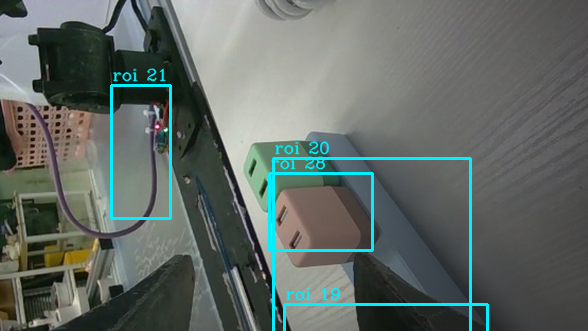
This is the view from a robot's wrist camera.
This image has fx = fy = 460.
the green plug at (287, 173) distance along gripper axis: 4.0 inches.
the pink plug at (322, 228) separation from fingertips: 3.6 inches.
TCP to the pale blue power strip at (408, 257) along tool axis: 2.1 inches.
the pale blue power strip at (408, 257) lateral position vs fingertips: 2.8 inches right.
